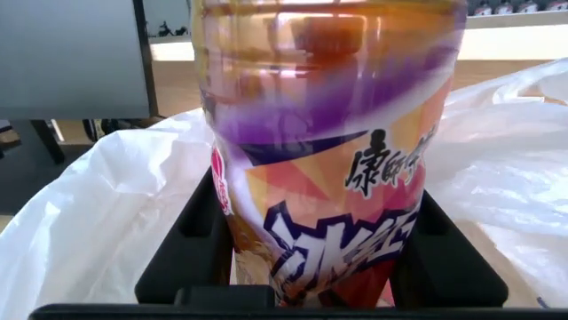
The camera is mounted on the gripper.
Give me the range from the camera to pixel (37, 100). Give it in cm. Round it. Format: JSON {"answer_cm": 37}
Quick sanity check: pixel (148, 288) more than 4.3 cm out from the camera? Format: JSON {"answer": true}
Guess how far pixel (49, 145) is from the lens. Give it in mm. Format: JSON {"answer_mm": 458}
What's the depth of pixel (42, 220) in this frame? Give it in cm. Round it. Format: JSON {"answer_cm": 12}
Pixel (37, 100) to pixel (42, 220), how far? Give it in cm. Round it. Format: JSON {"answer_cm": 35}
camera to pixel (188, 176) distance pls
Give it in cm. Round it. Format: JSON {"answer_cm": 16}
